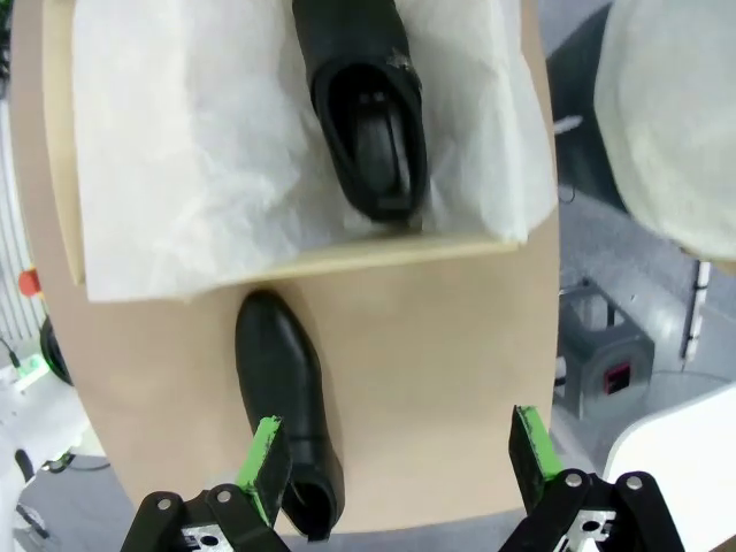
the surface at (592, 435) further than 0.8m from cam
Yes
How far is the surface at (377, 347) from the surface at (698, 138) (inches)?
14.9in
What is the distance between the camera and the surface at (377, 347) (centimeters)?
42.2cm
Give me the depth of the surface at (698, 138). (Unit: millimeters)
270mm
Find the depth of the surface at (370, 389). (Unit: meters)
0.437m
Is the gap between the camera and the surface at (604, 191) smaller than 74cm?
Yes
